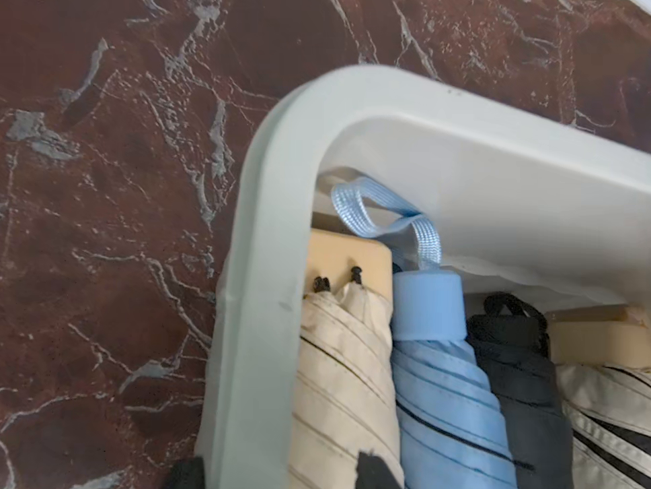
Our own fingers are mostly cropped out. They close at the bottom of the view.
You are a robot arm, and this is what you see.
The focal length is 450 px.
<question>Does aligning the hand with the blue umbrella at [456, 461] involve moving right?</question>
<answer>yes</answer>
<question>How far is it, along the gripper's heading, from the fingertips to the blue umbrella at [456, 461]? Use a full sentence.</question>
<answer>The blue umbrella at [456, 461] lies ahead of the gripper tips, along the gripper axis, by 3.7 centimeters.</answer>
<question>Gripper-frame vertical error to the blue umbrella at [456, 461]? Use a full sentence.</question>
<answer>The up/down move of the end effector in its own frame that lines it up with the blue umbrella at [456, 461] is 4.5 centimeters down.</answer>
